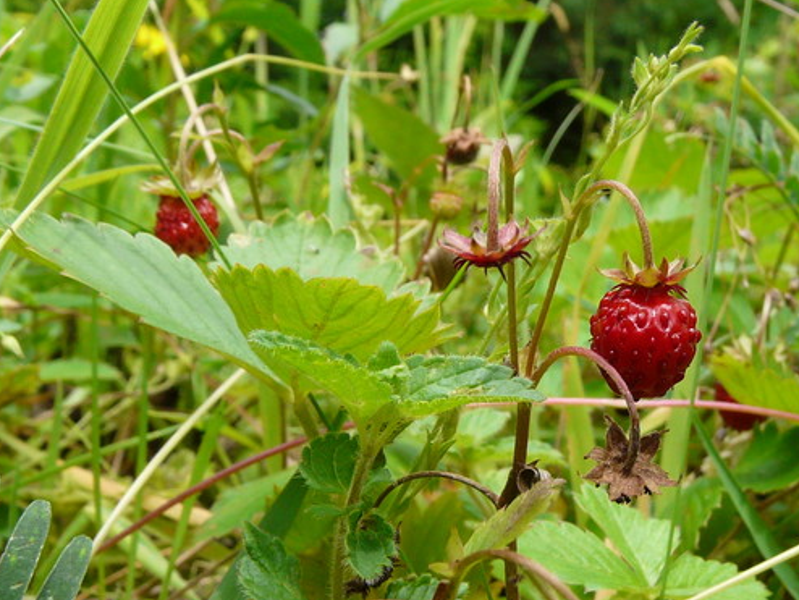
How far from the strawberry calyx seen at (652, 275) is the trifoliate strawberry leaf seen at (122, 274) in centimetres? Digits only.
6.4

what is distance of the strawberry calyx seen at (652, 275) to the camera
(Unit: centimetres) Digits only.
17.0

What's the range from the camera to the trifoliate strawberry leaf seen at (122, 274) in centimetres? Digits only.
17.6

